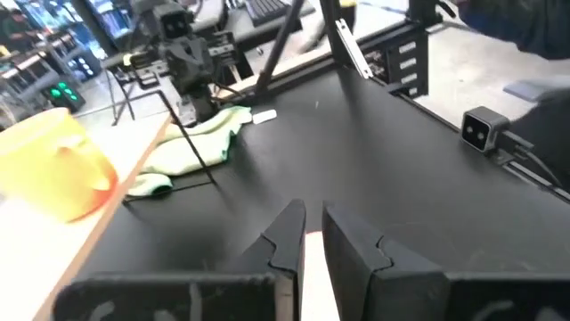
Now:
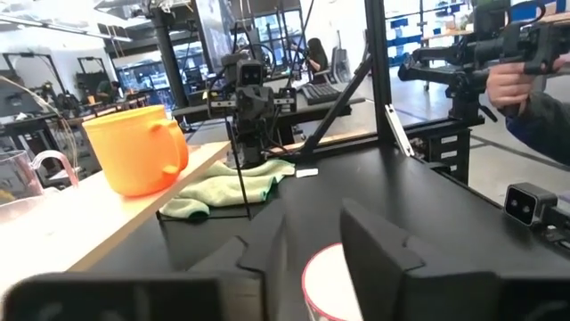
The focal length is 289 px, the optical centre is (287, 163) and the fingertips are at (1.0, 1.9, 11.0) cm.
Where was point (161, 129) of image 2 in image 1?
[70, 151]
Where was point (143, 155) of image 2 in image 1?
[63, 178]
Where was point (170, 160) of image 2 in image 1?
[96, 179]
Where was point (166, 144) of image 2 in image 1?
[82, 163]
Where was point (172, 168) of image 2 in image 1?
[102, 185]
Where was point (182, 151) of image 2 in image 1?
[105, 167]
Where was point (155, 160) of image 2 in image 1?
[78, 180]
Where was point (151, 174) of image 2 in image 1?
[82, 195]
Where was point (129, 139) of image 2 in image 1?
[37, 168]
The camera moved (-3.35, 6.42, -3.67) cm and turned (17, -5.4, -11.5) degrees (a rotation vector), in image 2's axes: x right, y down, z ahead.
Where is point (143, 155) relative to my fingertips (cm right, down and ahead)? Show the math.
Match in image 1: (63, 178)
Lens distortion: small
Corrected for the turn = (63, 178) rotated by (-17, 5.4, 11.5) degrees = (90, 221)
Disparity in y = 221 − 155 = 66 px
Pixels from centre = 221 − 163 = 58 px
Depth = (focal length × move down − pixels from centre × move ahead) ÷ disparity = (289 × 6.42 − 58 × (-3.67)) ÷ 66 = (1855.38 − (-212.86)) ÷ 66 = 2068.24 ÷ 66 = 31.3 cm
Right of the camera = (x − centre x) × depth ÷ focal length = (143 − 287) × 31.3 ÷ 289 = -15.6 cm
Down from the camera = (y − centre y) × depth ÷ focal length = (155 − 163) × 31.3 ÷ 289 = -0.9 cm
From the fingertips = (right, down, depth) − fingertips = (-15.6, -0.9, 31.3) − (1.0, 1.9, 11.0) = (-16.6, -2.8, 20.3) cm
Between the fingers? no
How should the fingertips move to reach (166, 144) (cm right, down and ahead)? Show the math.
Match in image 1: (82, 163)
Lens distortion: small
Corrected for the turn = (82, 163) rotated by (-17, 5.4, 11.5) degrees = (112, 210)
Disparity in y = 210 − 144 = 66 px
Pixels from centre = 210 − 163 = 47 px
Depth = (focal length × move down − pixels from centre × move ahead) ÷ disparity = (289 × 6.42 − 47 × (-3.67)) ÷ 66 = (1855.38 − (-172.49)) ÷ 66 = 2027.87 ÷ 66 = 30.7 cm
Right of the camera = (x − centre x) × depth ÷ focal length = (166 − 287) × 30.7 ÷ 289 = -12.9 cm
Down from the camera = (y − centre y) × depth ÷ focal length = (144 − 163) × 30.7 ÷ 289 = -2.0 cm
From the fingertips = (right, down, depth) − fingertips = (-12.9, -2.0, 30.7) − (1.0, 1.9, 11.0) = (-13.9, -3.9, 19.7) cm
Between the fingers? no
